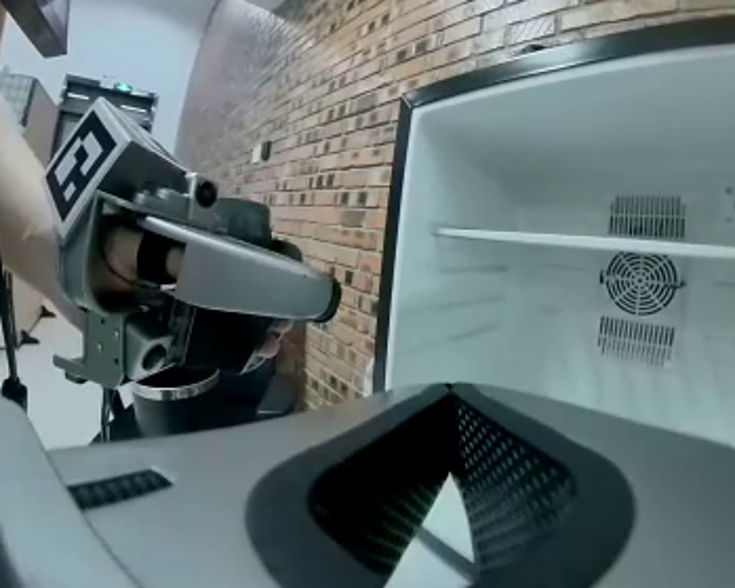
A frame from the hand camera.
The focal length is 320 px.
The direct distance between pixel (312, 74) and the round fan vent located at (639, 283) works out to 54.1 inches.
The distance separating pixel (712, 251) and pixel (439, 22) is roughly 34.1 inches.
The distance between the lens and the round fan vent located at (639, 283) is 10.7 inches.
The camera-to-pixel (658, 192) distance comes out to 9.7 inches.
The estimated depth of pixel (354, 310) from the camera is 38.3 inches.
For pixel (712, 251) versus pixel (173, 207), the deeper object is pixel (173, 207).
